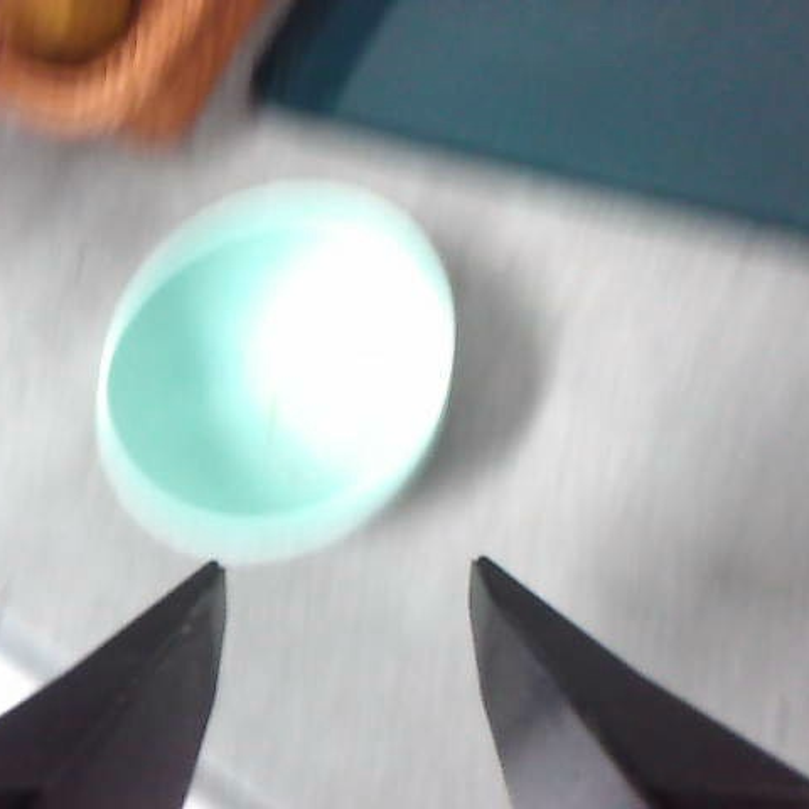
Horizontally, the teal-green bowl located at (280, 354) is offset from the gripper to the left.
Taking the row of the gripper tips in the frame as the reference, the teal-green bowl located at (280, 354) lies above it.
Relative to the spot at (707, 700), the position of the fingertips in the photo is higher.
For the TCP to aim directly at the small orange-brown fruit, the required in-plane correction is 13.6 centimetres left and 10.5 centimetres up.
